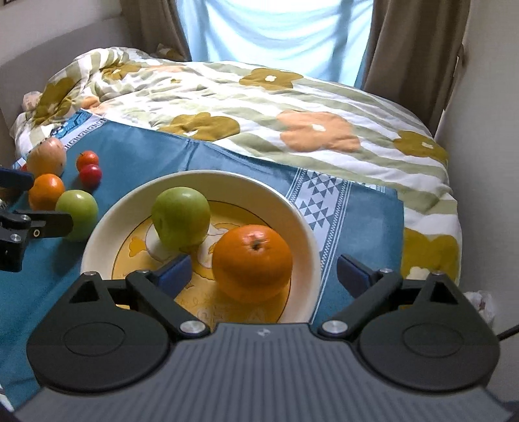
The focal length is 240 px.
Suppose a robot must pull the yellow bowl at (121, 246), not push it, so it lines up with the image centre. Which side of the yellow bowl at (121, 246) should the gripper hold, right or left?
right
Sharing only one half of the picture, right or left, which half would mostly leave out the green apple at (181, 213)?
right
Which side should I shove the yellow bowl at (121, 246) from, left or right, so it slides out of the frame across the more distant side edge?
left
